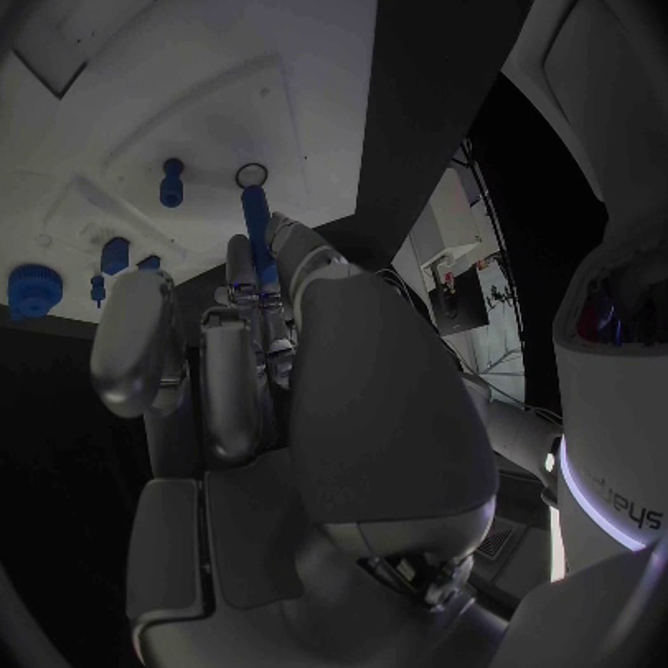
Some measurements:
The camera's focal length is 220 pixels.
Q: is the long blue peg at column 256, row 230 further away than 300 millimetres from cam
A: no
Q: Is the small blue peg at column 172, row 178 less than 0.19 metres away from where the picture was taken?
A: yes
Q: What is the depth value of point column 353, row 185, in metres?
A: 0.184 metres
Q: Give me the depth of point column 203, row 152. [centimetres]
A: 9.6 centimetres
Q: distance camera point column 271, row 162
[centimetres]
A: 12.5 centimetres
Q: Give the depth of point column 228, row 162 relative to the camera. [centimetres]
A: 11.0 centimetres
